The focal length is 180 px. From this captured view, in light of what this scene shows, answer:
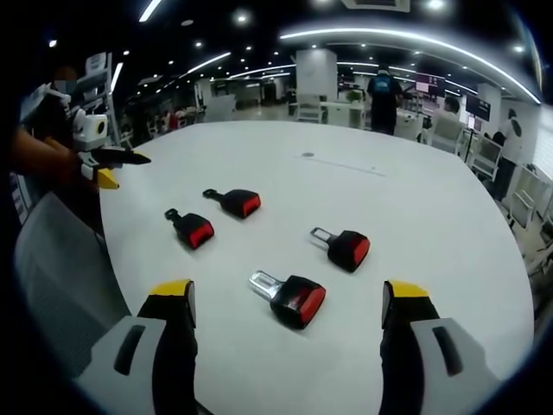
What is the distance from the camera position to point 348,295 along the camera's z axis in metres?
0.194

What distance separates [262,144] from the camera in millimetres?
733

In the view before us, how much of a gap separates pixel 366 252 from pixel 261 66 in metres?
6.496

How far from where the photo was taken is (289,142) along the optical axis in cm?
73.7

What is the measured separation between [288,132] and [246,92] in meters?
5.781

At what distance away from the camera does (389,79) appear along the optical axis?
1.855 meters

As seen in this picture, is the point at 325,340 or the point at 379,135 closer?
the point at 325,340

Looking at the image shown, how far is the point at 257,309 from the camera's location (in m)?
0.188

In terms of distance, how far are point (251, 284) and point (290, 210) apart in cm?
16.6

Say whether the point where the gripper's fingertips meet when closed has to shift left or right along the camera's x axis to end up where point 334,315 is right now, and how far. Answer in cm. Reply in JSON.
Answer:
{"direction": "right", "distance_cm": 5.7}

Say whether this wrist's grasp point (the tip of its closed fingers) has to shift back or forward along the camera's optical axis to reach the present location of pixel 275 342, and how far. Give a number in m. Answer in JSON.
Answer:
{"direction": "forward", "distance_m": 0.026}

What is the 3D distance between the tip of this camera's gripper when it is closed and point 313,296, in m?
0.066

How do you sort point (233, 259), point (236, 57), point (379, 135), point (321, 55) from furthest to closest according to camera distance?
point (236, 57), point (321, 55), point (379, 135), point (233, 259)

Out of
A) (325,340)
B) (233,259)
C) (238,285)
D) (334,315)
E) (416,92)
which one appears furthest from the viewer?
(416,92)

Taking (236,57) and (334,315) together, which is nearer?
(334,315)

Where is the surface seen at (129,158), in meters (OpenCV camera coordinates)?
(-0.313, -0.094, 0.271)

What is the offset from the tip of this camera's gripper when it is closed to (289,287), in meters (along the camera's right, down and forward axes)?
(0.005, 0.029, 0.059)

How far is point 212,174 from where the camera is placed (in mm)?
512

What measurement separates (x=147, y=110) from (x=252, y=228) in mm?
6501

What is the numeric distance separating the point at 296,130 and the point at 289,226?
755 mm

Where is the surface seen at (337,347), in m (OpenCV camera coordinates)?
(0.059, 0.150, 0.140)

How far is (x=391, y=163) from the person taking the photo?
0.522 metres

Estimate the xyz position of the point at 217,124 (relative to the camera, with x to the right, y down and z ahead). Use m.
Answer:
(-0.574, -0.719, 1.462)

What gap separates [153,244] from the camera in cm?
27.8

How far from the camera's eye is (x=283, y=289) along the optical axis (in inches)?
7.26

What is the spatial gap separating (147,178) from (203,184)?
0.322 m
